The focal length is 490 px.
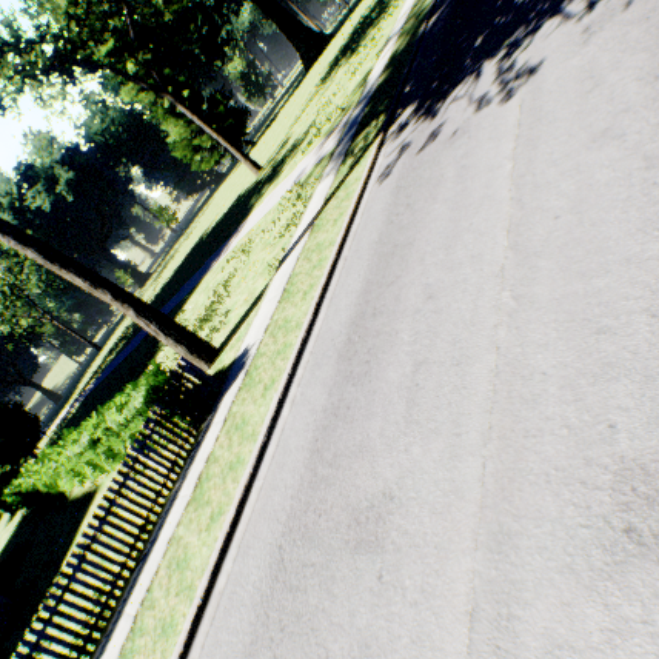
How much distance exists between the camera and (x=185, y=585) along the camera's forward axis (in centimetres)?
719

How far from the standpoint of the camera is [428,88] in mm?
14014

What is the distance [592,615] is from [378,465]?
2738 millimetres

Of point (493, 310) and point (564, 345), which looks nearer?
point (564, 345)

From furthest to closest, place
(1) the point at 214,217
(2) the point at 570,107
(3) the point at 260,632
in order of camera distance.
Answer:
1. (1) the point at 214,217
2. (2) the point at 570,107
3. (3) the point at 260,632

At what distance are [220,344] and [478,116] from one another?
922 centimetres

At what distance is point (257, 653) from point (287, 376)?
15.5ft

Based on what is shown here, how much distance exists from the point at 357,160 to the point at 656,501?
43.0 ft

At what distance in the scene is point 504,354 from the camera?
17.3 ft

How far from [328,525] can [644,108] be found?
5.97 meters

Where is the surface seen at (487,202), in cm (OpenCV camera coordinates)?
(226, -184, 756)

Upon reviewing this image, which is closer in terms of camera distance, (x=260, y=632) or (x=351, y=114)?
(x=260, y=632)

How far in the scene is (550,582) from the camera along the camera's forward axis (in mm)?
3515

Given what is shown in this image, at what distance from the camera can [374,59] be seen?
25.2 metres

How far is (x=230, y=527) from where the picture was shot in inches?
288

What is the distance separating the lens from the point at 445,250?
25.1 ft

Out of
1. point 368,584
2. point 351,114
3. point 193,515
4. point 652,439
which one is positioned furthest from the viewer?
point 351,114

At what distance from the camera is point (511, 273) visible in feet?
19.8

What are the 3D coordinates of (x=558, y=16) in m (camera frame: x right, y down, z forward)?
(4.17, -5.78, 9.89)

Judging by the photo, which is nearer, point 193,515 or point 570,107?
point 570,107

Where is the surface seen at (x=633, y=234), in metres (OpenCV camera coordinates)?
(2.82, -0.87, 4.99)

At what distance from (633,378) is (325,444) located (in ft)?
12.8

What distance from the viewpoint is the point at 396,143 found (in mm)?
13245
